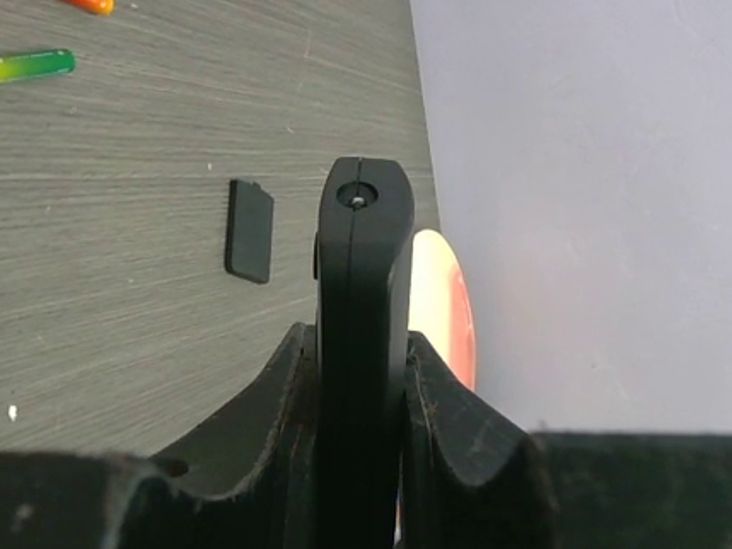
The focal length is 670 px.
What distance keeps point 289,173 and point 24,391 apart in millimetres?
237

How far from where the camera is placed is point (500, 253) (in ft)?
2.407

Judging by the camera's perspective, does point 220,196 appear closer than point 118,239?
No

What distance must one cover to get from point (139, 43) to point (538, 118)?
0.470m

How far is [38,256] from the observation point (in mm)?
274

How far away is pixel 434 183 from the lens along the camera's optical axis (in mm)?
724

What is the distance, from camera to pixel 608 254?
0.689 m

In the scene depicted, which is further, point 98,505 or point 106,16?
point 106,16

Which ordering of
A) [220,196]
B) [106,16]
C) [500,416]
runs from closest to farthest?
[500,416]
[106,16]
[220,196]

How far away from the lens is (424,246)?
0.638 m

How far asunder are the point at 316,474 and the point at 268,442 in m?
0.015

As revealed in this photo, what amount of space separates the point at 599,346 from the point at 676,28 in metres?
0.328

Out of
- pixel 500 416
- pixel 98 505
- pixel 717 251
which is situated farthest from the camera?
pixel 717 251

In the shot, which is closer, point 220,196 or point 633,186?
point 220,196

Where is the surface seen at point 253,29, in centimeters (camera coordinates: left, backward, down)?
(7.3, -43.2, -15.9)

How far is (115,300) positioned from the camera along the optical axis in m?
0.307

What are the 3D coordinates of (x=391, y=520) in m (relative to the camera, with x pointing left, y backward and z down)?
(-0.004, -0.111, 0.041)

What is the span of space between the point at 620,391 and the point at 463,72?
38.1 cm

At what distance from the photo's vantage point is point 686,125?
2.108 feet

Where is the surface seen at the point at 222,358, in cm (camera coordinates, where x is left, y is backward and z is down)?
(7.9, -37.2, 4.6)

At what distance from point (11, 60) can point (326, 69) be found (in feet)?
0.953

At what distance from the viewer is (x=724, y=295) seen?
0.651m

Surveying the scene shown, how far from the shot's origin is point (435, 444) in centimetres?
8.2
